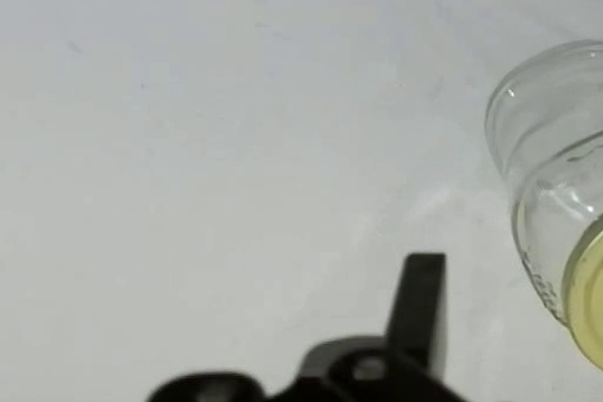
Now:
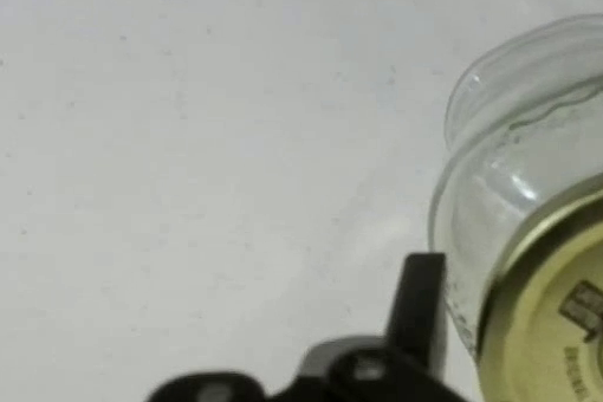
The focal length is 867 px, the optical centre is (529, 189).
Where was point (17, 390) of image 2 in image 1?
[155, 328]
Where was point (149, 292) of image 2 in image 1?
[258, 251]
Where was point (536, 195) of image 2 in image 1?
[591, 209]
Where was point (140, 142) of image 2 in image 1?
[250, 141]
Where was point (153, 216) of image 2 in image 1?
[260, 195]
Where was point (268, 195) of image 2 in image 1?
[348, 176]
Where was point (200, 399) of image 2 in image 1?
on the gripper
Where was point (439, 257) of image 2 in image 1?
on the gripper
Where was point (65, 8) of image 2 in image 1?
[193, 45]
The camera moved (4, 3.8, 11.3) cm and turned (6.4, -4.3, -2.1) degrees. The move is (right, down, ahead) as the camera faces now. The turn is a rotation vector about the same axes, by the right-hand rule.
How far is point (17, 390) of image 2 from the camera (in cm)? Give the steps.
In image 1: (155, 328)
Lens distortion: small
Corrected for the turn = (155, 328) rotated by (-6.4, 4.3, 2.1) degrees = (216, 411)
Disparity in x = 216 - 17 = 199 px
Pixels from centre = 216 - 529 = -313 px
Depth = (focal length * move right - pixels from centre * move ahead) / disparity = (867 * 4 - (-313) * 11.3) / 199 = (3468 - (-3536.9)) / 199 = 7004.9 / 199 = 35.2 cm
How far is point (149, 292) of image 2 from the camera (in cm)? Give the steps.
In image 1: (258, 251)
Lens distortion: small
Corrected for the turn = (258, 251) rotated by (-6.4, 4.3, 2.1) degrees = (321, 338)
Disparity in x = 321 - 149 = 172 px
Pixels from centre = 321 - 529 = -208 px
Depth = (focal length * move right - pixels from centre * move ahead) / disparity = (867 * 4 - (-208) * 11.3) / 172 = (3468 - (-2350.4)) / 172 = 5818.4 / 172 = 33.8 cm
